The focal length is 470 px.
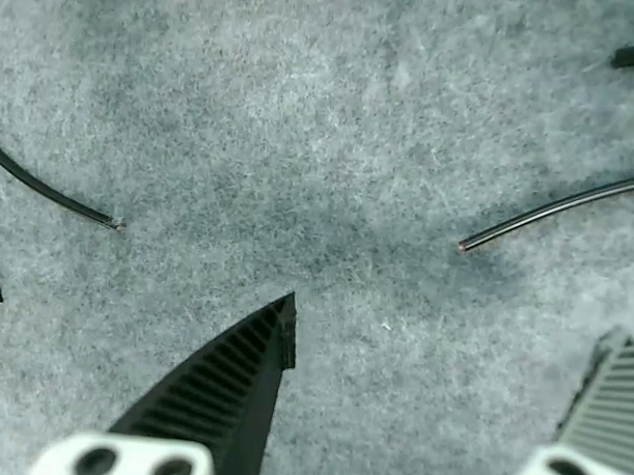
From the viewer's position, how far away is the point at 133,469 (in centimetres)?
7.1

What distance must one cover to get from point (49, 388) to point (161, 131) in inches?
4.90

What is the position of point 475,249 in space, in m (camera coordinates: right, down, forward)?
(0.047, 0.004, 0.139)

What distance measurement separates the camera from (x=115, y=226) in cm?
18.1

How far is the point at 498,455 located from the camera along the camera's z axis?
0.14 m

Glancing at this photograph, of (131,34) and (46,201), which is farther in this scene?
(46,201)

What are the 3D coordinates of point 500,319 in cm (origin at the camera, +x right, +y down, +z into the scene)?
(5.4, 2.4, 13.9)

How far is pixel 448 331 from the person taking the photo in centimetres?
14.5

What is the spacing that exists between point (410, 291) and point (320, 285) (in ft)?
0.10

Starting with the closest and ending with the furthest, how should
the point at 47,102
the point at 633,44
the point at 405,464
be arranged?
the point at 633,44 < the point at 405,464 < the point at 47,102

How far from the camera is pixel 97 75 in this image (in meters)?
0.18

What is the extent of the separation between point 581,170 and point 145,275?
0.15m

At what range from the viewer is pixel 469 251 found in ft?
0.46

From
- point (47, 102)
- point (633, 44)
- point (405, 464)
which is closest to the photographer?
point (633, 44)

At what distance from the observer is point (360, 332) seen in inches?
6.13

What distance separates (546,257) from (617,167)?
0.099 ft

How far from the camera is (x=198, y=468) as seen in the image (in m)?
0.07

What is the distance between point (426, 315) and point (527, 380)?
0.111 feet

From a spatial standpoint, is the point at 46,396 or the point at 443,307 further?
the point at 46,396

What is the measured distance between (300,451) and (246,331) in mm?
80

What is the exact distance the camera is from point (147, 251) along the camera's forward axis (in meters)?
0.18

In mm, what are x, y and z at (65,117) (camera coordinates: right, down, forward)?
(-99, -47, 185)

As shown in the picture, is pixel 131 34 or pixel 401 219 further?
pixel 131 34
